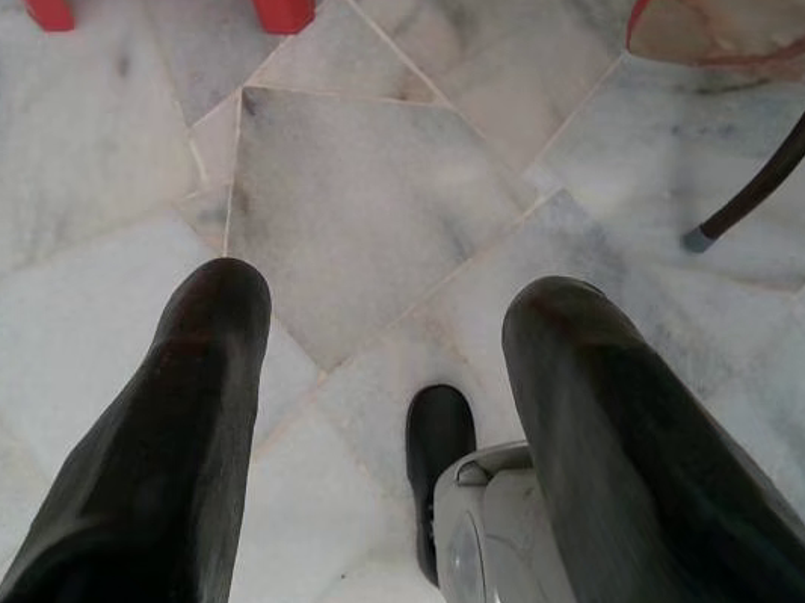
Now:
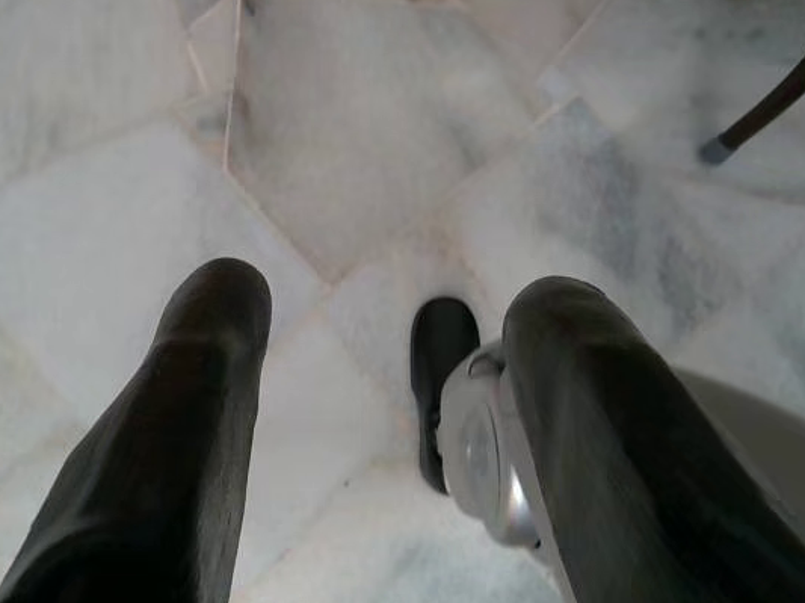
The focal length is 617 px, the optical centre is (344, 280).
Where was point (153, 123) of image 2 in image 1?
[156, 215]
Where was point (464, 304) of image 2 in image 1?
[458, 391]
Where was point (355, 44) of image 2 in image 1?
[350, 141]
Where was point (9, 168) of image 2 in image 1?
[17, 259]
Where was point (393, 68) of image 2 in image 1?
[386, 163]
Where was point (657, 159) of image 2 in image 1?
[642, 247]
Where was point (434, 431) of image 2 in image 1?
[430, 522]
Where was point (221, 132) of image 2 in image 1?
[221, 224]
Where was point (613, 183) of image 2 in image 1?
[601, 271]
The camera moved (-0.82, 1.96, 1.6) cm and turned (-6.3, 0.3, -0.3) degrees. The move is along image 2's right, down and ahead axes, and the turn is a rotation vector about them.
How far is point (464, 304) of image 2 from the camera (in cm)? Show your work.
In image 1: (458, 391)
Lens distortion: small
Without the rotation = (458, 391) rotated by (6.3, -0.3, 0.3) degrees = (453, 323)
Disparity in y = 323 − 304 = 19 px
Pixels from centre = 323 − 280 = 43 px
Depth = (focal length × move down − pixels from centre × move ahead) / disparity = (617 × 1.96 − 43 × 1.6) / 19 = (1209.32 − 68.8) / 19 = 1140.52 / 19 = 60.0 cm
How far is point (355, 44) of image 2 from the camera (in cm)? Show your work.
In image 1: (350, 141)
Lens distortion: small
Without the rotation = (350, 141) rotated by (6.3, -0.3, 0.3) degrees = (348, 68)
Disparity in y = 68 − 44 = 24 px
Pixels from centre = 68 − 280 = -212 px
Depth = (focal length × move down − pixels from centre × move ahead) / disparity = (617 × 1.96 − (-212) × 1.6) / 24 = (1209.32 − (-339.2)) / 24 = 1548.52 / 24 = 64.5 cm
